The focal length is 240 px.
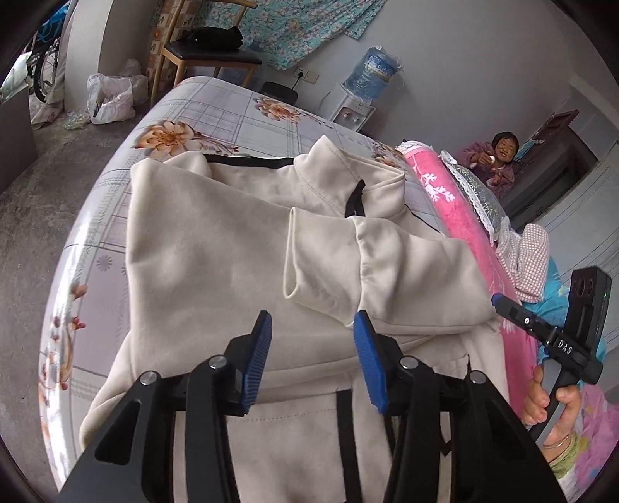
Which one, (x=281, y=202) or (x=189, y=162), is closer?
(x=189, y=162)

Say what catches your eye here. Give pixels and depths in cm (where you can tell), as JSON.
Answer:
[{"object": "pillow", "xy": [475, 185], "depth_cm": 59.7}, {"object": "bed sheet", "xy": [216, 112], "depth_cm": 31.0}, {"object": "person", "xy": [498, 159], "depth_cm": 111.7}, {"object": "cream jacket", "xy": [216, 247], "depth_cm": 18.8}, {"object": "pink blanket", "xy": [459, 216], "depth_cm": 50.4}, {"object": "chair", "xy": [209, 59]}]

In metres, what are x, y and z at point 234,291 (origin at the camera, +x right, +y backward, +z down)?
(-0.059, -0.178, 0.024)

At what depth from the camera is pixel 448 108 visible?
1.52 metres

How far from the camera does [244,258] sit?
199 mm

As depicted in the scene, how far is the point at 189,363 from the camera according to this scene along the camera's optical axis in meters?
0.12

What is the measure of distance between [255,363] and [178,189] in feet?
0.55

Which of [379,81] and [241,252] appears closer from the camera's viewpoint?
[241,252]

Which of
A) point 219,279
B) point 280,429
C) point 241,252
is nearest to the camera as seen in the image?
point 280,429

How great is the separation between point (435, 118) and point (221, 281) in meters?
2.27

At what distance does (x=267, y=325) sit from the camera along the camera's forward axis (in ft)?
0.36

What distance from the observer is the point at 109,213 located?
158 mm

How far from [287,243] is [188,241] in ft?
0.31

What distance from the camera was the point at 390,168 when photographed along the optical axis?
0.35m

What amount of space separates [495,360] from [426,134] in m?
2.15

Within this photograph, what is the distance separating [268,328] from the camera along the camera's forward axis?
0.361 feet

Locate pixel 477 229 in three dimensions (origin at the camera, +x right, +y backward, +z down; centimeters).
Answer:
(43.4, -50.2, -7.9)

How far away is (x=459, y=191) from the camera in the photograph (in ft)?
2.00
